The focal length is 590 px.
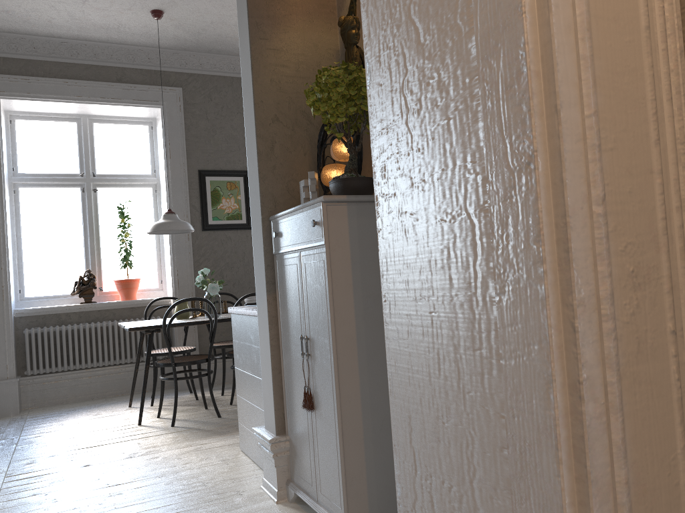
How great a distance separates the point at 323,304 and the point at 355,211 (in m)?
0.37

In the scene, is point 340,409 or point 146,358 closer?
point 340,409

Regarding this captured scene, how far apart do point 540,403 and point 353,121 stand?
1956 mm

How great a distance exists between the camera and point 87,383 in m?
5.56

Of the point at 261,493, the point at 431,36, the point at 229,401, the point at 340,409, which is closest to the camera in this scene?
the point at 431,36

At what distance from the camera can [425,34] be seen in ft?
2.60

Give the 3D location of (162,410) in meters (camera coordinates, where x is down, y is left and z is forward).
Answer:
(1.26, 1.68, 4.84)

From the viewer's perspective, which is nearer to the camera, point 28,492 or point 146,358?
point 28,492

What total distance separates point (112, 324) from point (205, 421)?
6.15 feet

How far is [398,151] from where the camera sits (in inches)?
34.4

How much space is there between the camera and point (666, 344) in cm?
66

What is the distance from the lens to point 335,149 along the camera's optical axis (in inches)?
99.3

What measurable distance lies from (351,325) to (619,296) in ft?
5.27

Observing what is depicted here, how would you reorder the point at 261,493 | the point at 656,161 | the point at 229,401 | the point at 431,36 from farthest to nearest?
the point at 229,401
the point at 261,493
the point at 431,36
the point at 656,161

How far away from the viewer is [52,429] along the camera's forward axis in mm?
4433

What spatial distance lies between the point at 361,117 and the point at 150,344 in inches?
116

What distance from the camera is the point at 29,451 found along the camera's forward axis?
3.86 meters

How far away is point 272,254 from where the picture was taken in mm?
2735

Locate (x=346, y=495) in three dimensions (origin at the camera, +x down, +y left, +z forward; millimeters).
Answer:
(862, 79, 2130)

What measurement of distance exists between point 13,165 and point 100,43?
4.66ft

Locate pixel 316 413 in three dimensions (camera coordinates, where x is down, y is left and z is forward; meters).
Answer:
(0.62, 0.20, 2.35)

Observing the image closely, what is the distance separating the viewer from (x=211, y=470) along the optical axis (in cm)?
319

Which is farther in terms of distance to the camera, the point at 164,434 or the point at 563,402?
the point at 164,434
